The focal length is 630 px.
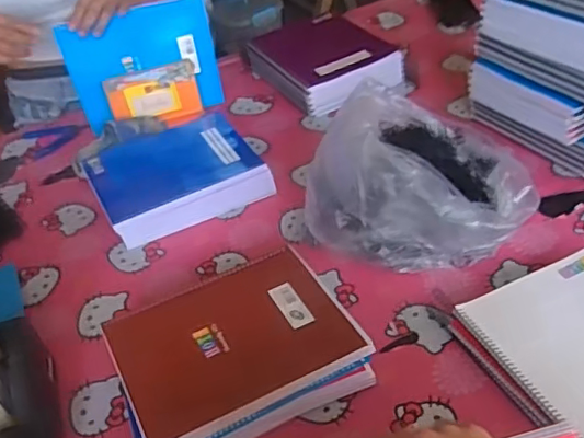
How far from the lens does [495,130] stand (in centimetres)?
109.5

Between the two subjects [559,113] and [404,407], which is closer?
[404,407]

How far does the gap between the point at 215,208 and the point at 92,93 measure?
1.250ft

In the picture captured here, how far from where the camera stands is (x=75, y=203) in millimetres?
1119

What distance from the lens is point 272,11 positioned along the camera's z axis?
8.795 feet

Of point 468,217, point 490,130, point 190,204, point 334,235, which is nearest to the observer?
point 468,217

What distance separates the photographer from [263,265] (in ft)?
2.595

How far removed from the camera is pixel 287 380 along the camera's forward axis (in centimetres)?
66.8

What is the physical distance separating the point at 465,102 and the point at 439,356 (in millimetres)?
581

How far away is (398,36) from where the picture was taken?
4.855 feet

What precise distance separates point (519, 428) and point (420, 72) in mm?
819

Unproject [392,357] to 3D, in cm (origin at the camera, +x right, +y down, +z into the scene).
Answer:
(12.6, 17.3, 75.0)

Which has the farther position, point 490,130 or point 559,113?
point 490,130

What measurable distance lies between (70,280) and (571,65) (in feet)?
2.569

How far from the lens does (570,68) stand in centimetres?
90.2

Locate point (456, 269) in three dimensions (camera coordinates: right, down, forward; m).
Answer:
(0.226, 0.074, 0.846)

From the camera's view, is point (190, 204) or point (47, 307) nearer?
point (47, 307)

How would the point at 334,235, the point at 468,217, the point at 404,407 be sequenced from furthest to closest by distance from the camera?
the point at 334,235 > the point at 468,217 > the point at 404,407

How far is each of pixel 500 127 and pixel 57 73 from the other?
2.936 feet

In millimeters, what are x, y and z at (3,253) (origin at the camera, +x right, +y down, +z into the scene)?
(-459, 62, 1022)

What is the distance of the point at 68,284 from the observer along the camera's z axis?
94.4cm

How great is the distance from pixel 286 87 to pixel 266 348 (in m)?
0.648

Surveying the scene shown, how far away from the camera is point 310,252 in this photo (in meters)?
0.917
